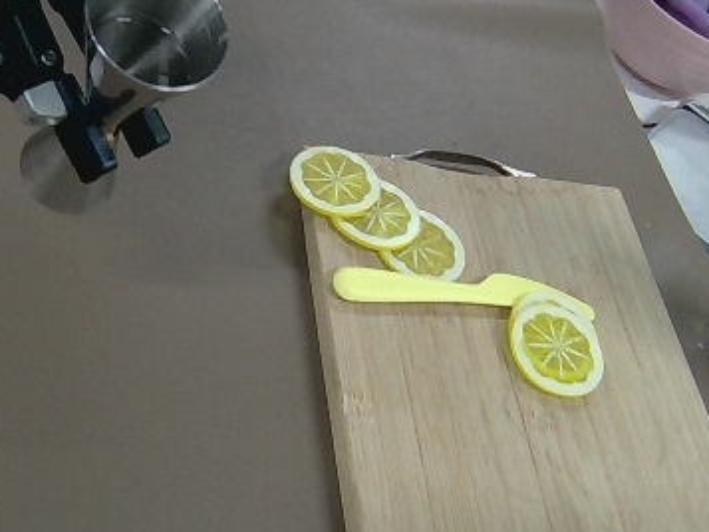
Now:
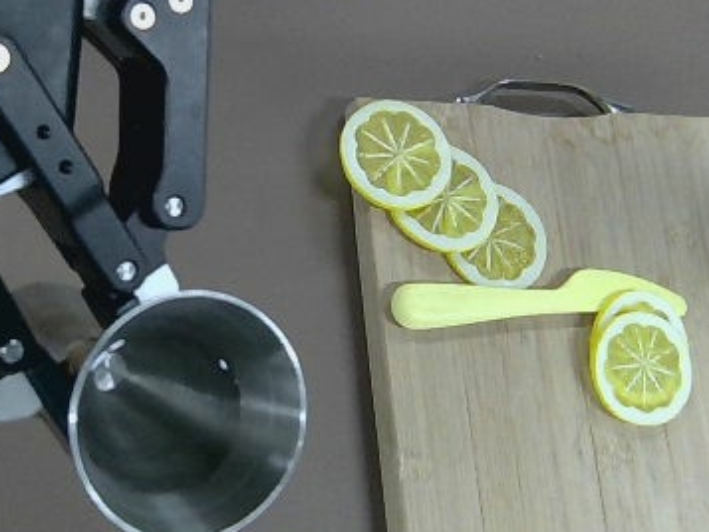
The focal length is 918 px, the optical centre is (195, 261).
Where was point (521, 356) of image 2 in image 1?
[448, 334]
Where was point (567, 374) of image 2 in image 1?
[490, 352]
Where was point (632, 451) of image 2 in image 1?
[556, 418]
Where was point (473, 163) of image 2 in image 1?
[398, 192]
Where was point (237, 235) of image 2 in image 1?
[207, 235]
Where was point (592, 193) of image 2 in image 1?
[503, 226]
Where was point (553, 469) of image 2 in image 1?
[483, 423]
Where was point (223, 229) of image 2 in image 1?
[195, 230]
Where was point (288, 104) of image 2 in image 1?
[250, 154]
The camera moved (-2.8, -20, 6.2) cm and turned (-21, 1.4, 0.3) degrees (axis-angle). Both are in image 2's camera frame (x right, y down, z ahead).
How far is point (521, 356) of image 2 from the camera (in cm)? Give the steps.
Match in image 1: (448, 334)
Lens distortion: small
Corrected for the turn = (448, 334) rotated by (21, -1.4, -0.3) degrees = (433, -11)
Shift in y = -11 − 356 = -367 px
Pixels from centre = -11 − 261 = -272 px
Depth = (focal length × move down − pixels from centre × move ahead) ÷ shift = (918 × (-20) − (-272) × 6.2) ÷ (-367) = (-18360 − (-1686.4)) ÷ (-367) = -16673.6 ÷ (-367) = 45.4 cm
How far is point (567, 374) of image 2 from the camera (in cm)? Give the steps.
Match in image 1: (490, 352)
Lens distortion: small
Corrected for the turn = (490, 352) rotated by (21, -1.4, -0.3) degrees = (474, 8)
Shift in y = 8 − 374 = -366 px
Pixels from centre = 8 − 261 = -253 px
Depth = (focal length × move down − pixels from centre × move ahead) ÷ shift = (918 × (-20) − (-253) × 6.2) ÷ (-366) = (-18360 − (-1568.6)) ÷ (-366) = -16791.4 ÷ (-366) = 45.9 cm
